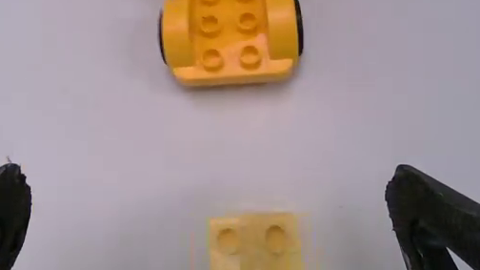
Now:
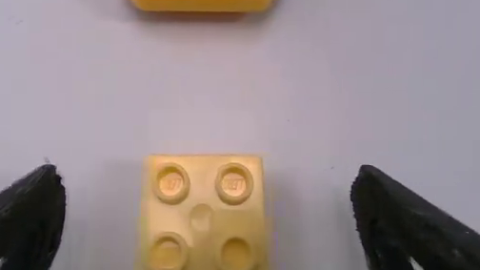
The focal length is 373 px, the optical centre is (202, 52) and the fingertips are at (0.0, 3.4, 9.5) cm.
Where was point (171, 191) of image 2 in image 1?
[229, 248]
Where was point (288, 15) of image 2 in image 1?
[309, 78]
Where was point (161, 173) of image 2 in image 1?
[220, 234]
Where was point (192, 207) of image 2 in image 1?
[246, 259]
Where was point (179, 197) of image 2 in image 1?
[235, 252]
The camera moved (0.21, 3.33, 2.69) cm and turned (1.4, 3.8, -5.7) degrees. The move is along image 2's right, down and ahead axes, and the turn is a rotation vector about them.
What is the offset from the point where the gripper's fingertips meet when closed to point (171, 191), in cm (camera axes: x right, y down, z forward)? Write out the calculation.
Match in image 1: (229, 248)
Lens distortion: small
Corrected for the turn = (229, 248) rotated by (-1.4, -3.8, 5.7) degrees = (184, 260)
Parallax in y = 260 - 191 = 69 px
Pixels from centre = 260 - 52 = 208 px
Depth = (focal length * move down - pixels from centre * move ahead) / parallax = (373 * 3.33 - 208 * 2.69) / 69 = (1242.09 - 559.52) / 69 = 682.57 / 69 = 9.9 cm
Right of the camera = (x - centre x) * depth / focal length = (171 - 202) * 9.9 / 373 = -0.8 cm
Down from the camera = (y - centre y) * depth / focal length = (191 - 52) * 9.9 / 373 = 3.7 cm
Offset = (right, down, depth) - fingertips = (-0.8, 3.7, 9.9) - (0.0, 3.4, 9.5) = (-0.8, 0.3, 0.4) cm
Would the fingertips close on that exact spot? yes
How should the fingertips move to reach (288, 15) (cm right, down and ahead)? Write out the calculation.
Match in image 1: (309, 78)
Lens distortion: small
Corrected for the turn = (309, 78) rotated by (-1.4, -3.8, 5.7) degrees = (279, 96)
Parallax in y = 96 - 15 = 81 px
Pixels from centre = 96 - 52 = 44 px
Depth = (focal length * move down - pixels from centre * move ahead) / parallax = (373 * 3.33 - 44 * 2.69) / 81 = (1242.09 - 118.36) / 81 = 1123.73 / 81 = 13.9 cm
Right of the camera = (x - centre x) * depth / focal length = (288 - 202) * 13.9 / 373 = 3.2 cm
Down from the camera = (y - centre y) * depth / focal length = (15 - 52) * 13.9 / 373 = -1.4 cm
Offset = (right, down, depth) - fingertips = (3.2, -1.4, 13.9) - (0.0, 3.4, 9.5) = (3.2, -4.8, 4.4) cm
Would the fingertips close on that exact spot? no
